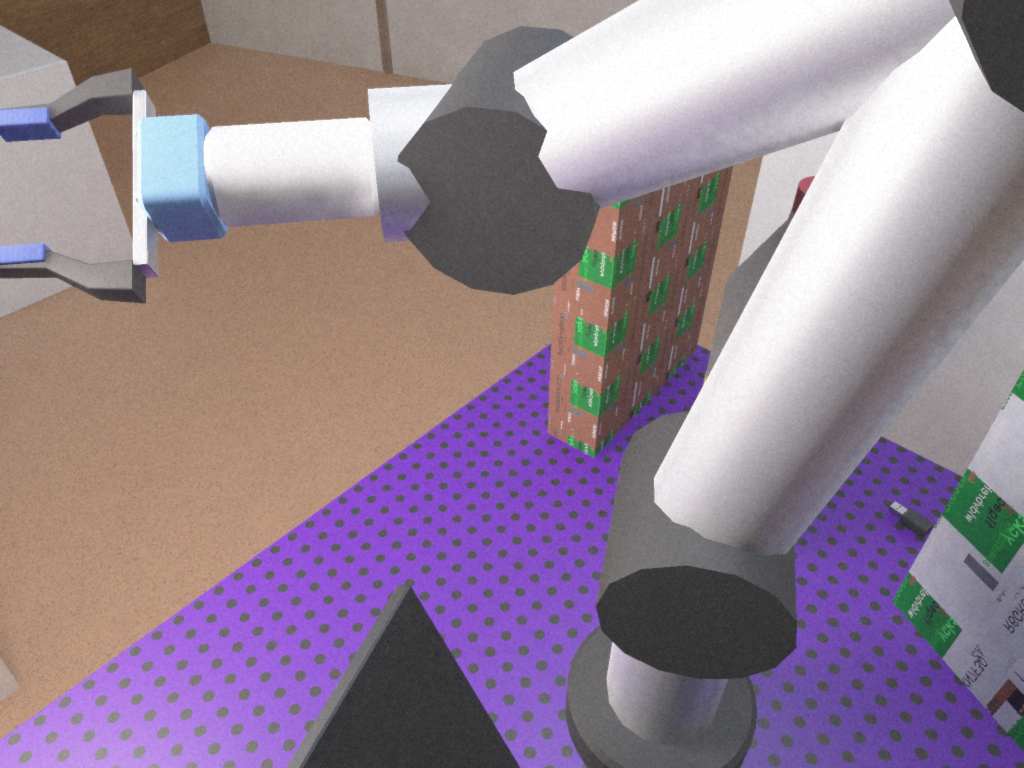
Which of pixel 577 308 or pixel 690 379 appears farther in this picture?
pixel 690 379

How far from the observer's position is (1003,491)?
495 mm

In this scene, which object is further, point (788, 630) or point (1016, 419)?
point (1016, 419)

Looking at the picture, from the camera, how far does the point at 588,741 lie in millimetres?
507

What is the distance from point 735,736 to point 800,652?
4.35 inches

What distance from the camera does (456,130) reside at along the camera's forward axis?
13.53 inches

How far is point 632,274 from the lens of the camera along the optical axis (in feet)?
2.052

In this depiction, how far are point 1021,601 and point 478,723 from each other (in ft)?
1.145

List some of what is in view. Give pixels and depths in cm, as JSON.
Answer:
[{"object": "box", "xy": [632, 307], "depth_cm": 65.4}]

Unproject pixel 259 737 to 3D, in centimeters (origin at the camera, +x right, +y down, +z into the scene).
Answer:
(-17.1, 24.0, 54.2)

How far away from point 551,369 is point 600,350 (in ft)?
0.215

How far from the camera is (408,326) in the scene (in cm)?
209.1

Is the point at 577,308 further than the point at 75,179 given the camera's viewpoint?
No

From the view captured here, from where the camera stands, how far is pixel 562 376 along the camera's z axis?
69.6 centimetres

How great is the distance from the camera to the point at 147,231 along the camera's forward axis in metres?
0.368

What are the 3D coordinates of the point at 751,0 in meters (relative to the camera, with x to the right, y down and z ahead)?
(0.077, -0.123, 0.256)

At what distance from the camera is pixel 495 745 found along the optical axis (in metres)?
0.456

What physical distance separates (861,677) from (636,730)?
0.609ft
